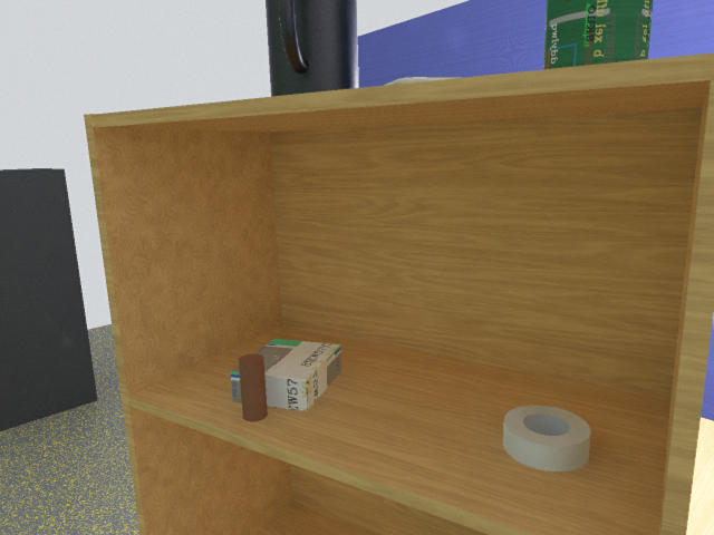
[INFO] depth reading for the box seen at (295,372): 46.1 centimetres
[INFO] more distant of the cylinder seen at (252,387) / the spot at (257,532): the spot at (257,532)
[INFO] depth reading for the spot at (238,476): 63.2 centimetres
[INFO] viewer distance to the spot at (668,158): 42.2 centimetres
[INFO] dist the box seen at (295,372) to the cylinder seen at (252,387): 4.3 centimetres
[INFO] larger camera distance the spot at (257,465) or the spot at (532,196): the spot at (257,465)
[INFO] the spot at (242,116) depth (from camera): 35.7 centimetres
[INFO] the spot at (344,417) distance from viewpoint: 44.2 centimetres
